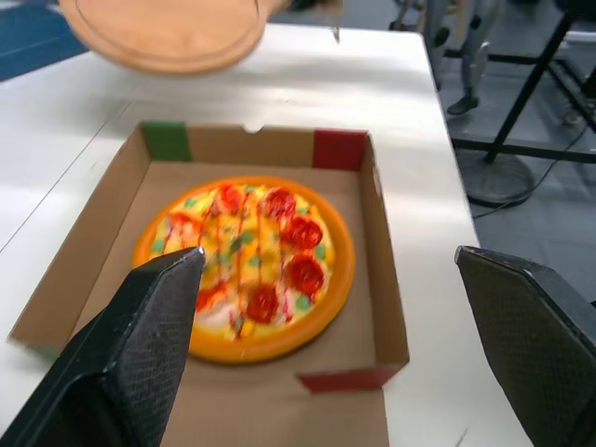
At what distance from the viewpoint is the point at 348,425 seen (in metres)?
0.21

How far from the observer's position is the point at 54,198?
1.053 ft

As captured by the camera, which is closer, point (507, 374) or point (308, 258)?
point (507, 374)

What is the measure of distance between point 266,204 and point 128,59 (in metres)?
0.18

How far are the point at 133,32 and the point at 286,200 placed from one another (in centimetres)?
20.9

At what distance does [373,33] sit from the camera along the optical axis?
0.61 m

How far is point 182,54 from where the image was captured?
0.33 metres

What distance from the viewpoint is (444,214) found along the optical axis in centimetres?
33.5

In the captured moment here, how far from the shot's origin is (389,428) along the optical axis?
214mm

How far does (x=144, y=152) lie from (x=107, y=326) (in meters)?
0.32

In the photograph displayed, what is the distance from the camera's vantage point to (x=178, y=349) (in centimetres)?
8.0

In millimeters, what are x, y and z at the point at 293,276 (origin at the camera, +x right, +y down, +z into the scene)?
(-4, 37, 260)

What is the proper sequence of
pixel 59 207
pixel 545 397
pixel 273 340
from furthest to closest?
1. pixel 59 207
2. pixel 273 340
3. pixel 545 397

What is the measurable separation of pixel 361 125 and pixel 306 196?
15.5cm

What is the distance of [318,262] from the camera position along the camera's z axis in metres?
0.27

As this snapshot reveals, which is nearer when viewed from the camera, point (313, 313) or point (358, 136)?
point (313, 313)

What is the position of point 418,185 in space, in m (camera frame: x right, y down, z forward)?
(0.117, -0.037, 0.358)

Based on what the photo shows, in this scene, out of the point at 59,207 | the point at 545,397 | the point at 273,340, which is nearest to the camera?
the point at 545,397

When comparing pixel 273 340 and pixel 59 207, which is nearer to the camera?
pixel 273 340

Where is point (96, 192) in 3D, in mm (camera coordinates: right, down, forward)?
(-153, -24, 276)

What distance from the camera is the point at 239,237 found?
285mm

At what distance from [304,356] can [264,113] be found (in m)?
0.29

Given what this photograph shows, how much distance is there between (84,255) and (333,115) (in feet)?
0.99
